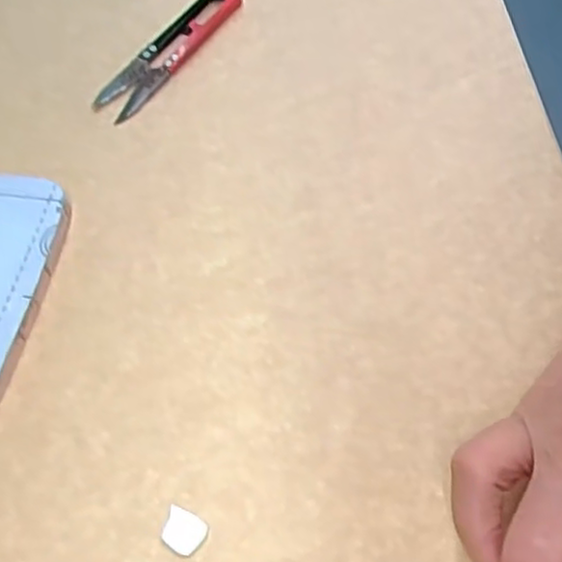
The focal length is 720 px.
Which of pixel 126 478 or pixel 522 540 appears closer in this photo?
pixel 522 540

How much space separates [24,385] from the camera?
287 mm

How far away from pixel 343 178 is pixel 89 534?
0.581 feet

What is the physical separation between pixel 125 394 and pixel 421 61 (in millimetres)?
215

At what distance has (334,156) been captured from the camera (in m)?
0.327

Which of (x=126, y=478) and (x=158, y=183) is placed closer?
(x=126, y=478)

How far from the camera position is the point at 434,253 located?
299 millimetres

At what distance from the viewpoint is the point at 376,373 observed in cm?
27.5

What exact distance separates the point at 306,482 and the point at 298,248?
9.8 cm

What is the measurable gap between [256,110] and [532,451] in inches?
8.12

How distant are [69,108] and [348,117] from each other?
0.456 feet

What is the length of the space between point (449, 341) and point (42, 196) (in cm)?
18.7

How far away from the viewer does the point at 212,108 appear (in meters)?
0.351

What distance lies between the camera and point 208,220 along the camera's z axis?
31.8 cm

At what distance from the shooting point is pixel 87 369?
287mm

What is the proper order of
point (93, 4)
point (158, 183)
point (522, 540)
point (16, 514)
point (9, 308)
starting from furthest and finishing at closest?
point (93, 4) → point (158, 183) → point (9, 308) → point (16, 514) → point (522, 540)

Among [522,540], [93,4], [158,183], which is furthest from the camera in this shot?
[93,4]

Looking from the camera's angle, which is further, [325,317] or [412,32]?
[412,32]

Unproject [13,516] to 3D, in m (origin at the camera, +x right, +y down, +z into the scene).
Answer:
(-0.095, 0.084, 0.262)

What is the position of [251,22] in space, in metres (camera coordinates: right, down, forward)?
(-0.016, -0.137, 0.377)

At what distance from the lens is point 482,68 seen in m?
0.346

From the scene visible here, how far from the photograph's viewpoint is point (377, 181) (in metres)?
0.320

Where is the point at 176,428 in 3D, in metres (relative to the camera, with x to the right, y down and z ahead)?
(-0.039, 0.055, 0.273)
